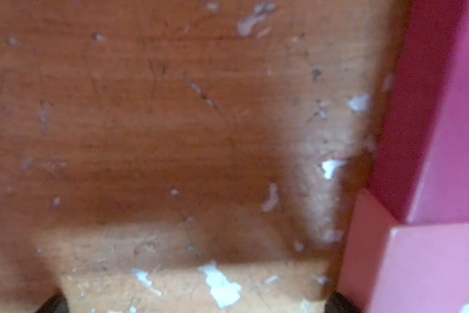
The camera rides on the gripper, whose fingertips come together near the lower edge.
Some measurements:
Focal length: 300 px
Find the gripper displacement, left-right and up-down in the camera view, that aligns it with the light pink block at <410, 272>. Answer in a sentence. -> Aligning the claw with the light pink block at <410, 272> in the gripper frame takes 5.4 cm right and 2.6 cm up.
